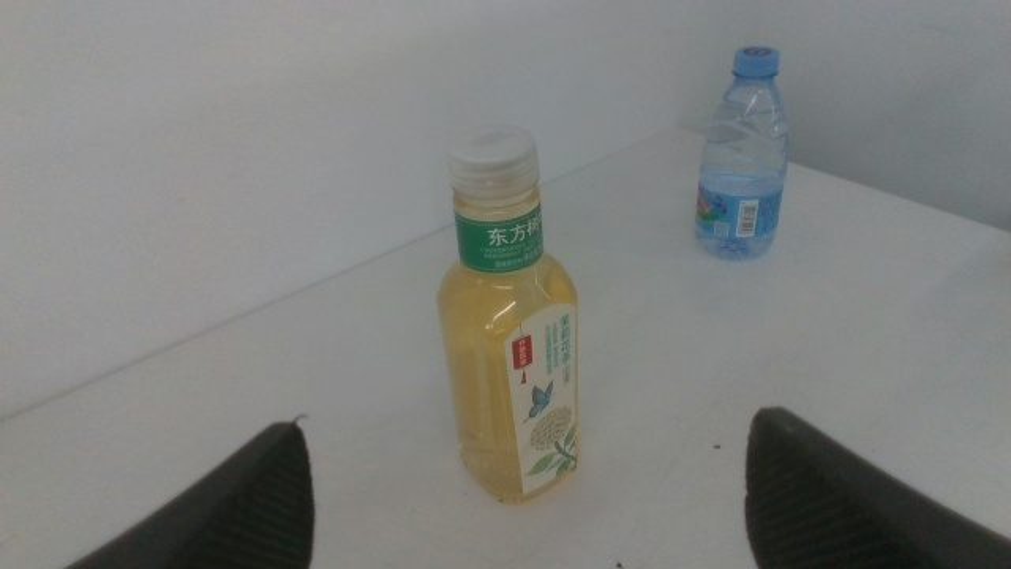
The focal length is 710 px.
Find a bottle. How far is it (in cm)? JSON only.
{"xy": [507, 291], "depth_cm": 33.7}
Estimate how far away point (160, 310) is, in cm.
54.2
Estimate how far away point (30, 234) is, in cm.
46.7
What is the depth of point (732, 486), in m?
0.411
